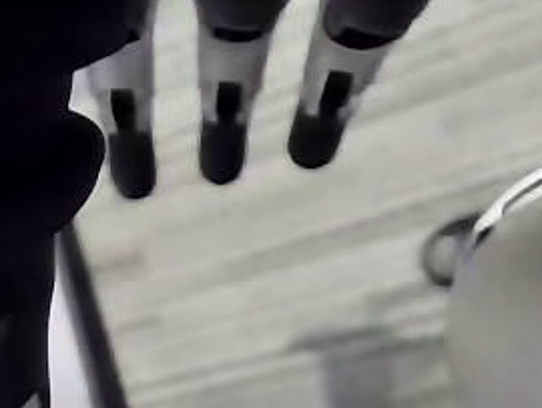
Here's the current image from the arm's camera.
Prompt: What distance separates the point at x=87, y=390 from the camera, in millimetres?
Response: Estimated at 583 millimetres.

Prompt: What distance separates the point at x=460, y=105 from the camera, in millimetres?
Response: Estimated at 557 millimetres.

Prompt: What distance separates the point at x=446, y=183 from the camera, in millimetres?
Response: Estimated at 552 millimetres.

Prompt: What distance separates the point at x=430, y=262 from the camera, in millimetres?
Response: Estimated at 548 millimetres.

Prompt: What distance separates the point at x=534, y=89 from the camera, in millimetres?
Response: Estimated at 543 millimetres.

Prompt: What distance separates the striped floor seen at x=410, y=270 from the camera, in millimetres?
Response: Estimated at 553 millimetres.

